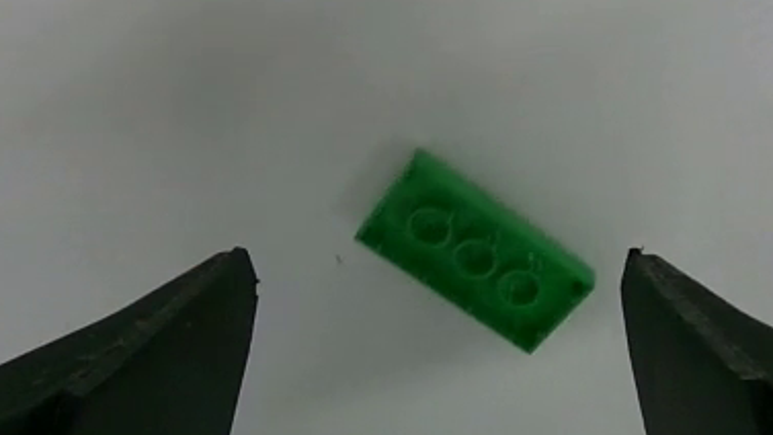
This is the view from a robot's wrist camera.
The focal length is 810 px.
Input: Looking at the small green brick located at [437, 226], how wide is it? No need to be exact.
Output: Maybe 3cm.
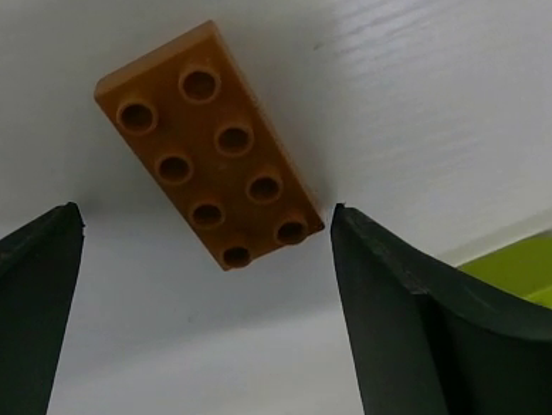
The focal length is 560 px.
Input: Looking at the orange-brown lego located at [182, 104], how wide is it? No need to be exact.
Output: Maybe 3cm.
